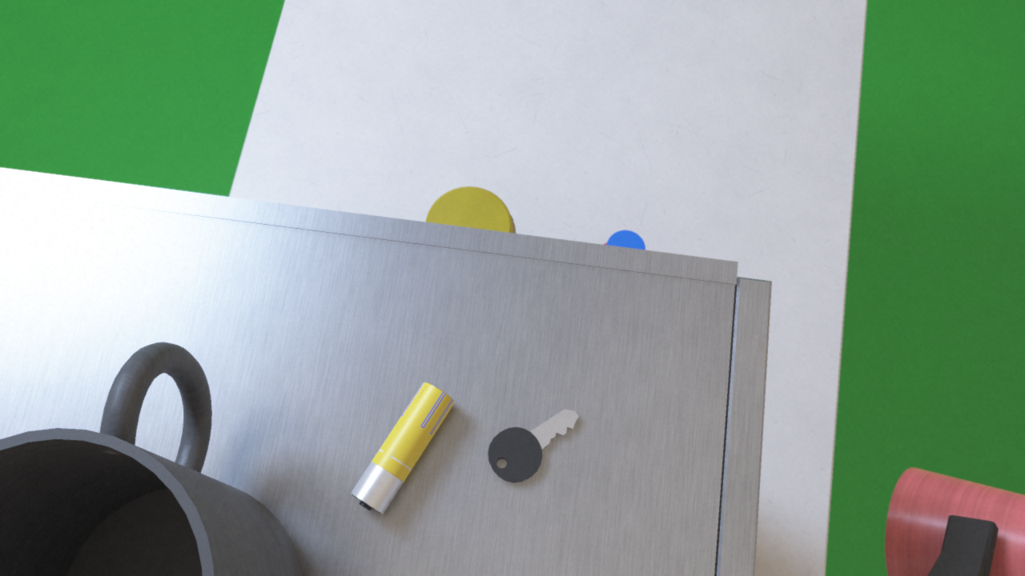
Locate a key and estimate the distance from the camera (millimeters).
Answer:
(526, 446), 375 millimeters

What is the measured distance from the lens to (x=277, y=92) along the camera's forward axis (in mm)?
929

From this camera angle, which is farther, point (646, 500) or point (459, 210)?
point (459, 210)

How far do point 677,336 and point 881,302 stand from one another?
5.004 feet

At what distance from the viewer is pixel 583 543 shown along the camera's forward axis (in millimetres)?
367

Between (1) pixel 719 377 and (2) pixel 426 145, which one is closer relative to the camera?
(1) pixel 719 377

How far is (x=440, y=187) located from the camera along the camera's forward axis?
89.8 cm

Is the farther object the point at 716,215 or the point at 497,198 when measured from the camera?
the point at 716,215

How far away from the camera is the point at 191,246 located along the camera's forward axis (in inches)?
15.90

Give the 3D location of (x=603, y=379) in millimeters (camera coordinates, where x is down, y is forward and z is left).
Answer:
(36, 386, -36)

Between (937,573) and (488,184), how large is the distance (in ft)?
1.772

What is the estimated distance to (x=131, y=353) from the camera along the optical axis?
0.390 metres

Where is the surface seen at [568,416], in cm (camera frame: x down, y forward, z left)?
(5.0, 37.9, -2.1)

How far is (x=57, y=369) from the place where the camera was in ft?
1.273

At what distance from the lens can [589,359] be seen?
0.389m

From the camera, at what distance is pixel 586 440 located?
1.243 ft

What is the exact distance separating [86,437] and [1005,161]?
1.949m

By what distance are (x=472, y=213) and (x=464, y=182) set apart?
127 mm
